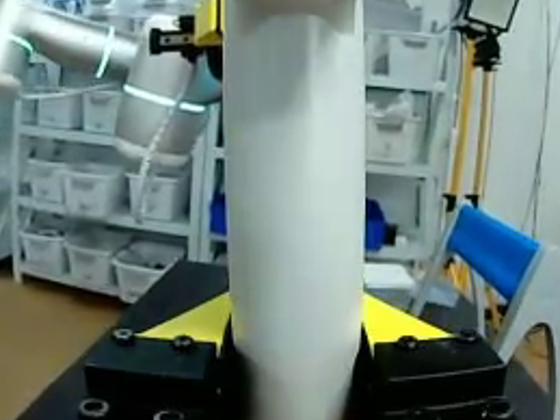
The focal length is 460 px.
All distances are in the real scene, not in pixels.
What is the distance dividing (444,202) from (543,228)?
1.086 m

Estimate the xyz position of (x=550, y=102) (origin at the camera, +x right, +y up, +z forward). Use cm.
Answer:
(175.0, 63.3, 252.1)

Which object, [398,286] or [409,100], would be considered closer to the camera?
[398,286]

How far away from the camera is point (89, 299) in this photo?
8.069 ft

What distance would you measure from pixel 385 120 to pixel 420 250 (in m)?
0.705

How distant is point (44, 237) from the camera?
2373 mm

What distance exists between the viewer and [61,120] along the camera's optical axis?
7.674ft

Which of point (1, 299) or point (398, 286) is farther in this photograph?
point (1, 299)

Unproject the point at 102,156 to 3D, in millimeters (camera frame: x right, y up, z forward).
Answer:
(-1121, 305, 2721)

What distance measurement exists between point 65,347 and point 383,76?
1.997 metres

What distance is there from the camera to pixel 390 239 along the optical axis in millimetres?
2303

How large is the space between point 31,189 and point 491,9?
2.746 metres

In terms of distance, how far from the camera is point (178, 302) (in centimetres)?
88.4

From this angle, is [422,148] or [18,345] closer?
[18,345]

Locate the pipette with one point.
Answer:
[295, 232]

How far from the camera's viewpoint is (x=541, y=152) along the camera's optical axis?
2.571 metres

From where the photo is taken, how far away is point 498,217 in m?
2.669

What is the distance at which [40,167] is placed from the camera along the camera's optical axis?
92.41 inches
